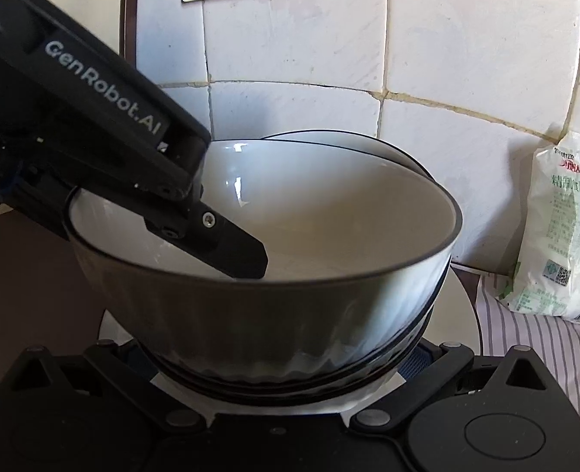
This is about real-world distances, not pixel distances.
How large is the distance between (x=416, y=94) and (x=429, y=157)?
50 mm

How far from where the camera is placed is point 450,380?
0.07 m

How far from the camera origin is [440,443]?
45mm

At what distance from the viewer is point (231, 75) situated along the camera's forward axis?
24.5 centimetres

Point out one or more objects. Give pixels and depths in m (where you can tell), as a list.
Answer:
- tiled wall [454, 39]: 0.171 m
- salt bag [559, 229]
- top bowl [264, 298]

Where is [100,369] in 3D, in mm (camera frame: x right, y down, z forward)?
(-49, 34, 68)

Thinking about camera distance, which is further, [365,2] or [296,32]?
[296,32]

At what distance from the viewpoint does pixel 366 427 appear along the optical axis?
53mm

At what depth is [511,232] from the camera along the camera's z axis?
0.761 ft

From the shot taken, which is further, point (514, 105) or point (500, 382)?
point (514, 105)

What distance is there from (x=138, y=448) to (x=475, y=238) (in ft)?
0.93

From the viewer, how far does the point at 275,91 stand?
0.24 metres

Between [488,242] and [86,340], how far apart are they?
0.33 meters

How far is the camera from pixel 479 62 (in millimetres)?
172

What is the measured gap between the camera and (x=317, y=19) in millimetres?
196

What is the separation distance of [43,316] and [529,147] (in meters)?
0.41

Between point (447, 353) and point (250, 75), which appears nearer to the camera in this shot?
point (447, 353)

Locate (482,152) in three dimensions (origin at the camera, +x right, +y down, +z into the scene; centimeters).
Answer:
(14.8, -6.5, 20.9)
